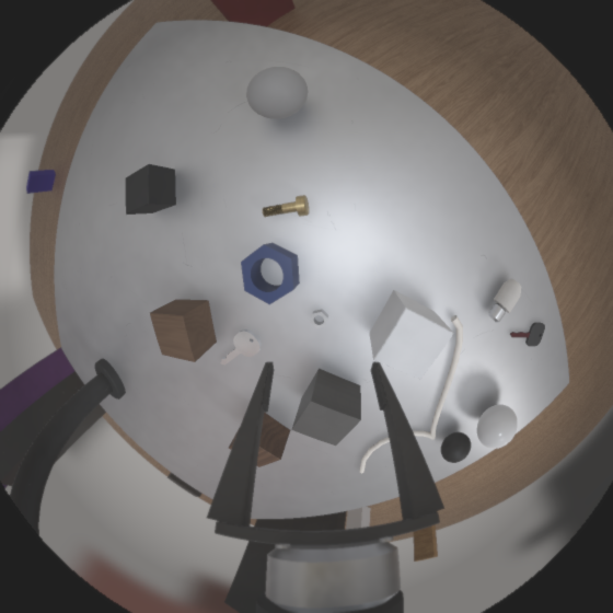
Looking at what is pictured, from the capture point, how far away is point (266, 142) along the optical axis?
137 millimetres

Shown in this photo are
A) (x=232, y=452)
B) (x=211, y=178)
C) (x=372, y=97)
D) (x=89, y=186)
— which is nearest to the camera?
(x=232, y=452)

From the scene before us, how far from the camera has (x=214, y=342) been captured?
20.2 centimetres

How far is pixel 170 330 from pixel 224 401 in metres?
0.124

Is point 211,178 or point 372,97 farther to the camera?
point 211,178

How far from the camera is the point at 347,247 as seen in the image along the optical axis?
0.156 meters

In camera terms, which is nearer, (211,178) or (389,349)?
(389,349)

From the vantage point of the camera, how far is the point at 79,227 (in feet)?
0.671

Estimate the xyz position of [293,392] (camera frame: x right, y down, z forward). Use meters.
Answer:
(-0.013, 0.088, 0.212)

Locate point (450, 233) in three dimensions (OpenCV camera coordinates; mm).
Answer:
(109, -55, 135)

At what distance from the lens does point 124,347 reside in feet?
0.849

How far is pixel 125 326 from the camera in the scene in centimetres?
24.1

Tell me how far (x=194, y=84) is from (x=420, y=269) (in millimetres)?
283

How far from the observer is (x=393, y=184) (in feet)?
0.435

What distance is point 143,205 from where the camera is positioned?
0.438 ft

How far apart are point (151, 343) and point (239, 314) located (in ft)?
0.507

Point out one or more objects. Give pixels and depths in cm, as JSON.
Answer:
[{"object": "cube", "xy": [408, 336], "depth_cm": 12.7}, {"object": "bolt", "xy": [289, 207], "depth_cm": 14.2}, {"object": "block", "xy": [328, 408], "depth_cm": 15.5}, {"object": "nut", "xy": [316, 322], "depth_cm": 17.7}]

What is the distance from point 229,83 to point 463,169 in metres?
0.216
